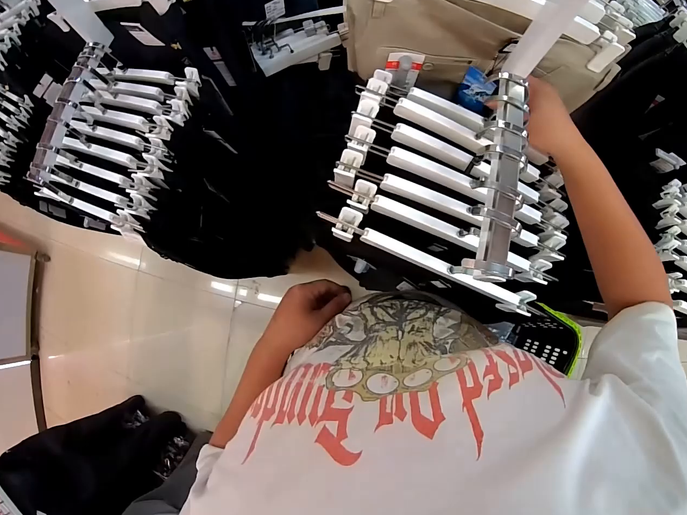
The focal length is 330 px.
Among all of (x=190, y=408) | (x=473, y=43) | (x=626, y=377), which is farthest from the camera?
(x=190, y=408)

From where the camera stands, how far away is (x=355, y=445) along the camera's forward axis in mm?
190

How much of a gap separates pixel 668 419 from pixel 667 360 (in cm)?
8.6

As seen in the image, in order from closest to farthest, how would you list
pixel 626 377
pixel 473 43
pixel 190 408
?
pixel 626 377
pixel 473 43
pixel 190 408

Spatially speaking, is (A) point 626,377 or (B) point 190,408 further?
(B) point 190,408

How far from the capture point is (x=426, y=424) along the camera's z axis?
7.56 inches

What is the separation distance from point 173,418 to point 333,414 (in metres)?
1.690

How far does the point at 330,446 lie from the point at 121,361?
2.089 metres

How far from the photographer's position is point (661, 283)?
0.252m

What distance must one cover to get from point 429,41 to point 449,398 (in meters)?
0.372

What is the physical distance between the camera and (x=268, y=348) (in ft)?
1.360

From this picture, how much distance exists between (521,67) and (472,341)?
0.301 m

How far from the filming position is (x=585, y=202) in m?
0.309

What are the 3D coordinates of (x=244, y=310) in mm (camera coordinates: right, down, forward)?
(-467, 247, 1493)

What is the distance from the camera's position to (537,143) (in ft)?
1.096

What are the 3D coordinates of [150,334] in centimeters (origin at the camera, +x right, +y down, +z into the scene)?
(-103.8, 40.6, 151.6)

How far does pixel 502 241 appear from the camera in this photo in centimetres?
24.0

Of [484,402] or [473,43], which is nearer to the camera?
[484,402]

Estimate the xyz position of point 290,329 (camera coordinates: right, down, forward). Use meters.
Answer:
(-0.069, 0.092, 0.419)

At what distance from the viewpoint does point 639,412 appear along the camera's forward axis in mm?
144

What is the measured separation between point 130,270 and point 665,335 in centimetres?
204.9

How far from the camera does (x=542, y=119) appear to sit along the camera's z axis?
32.1 centimetres
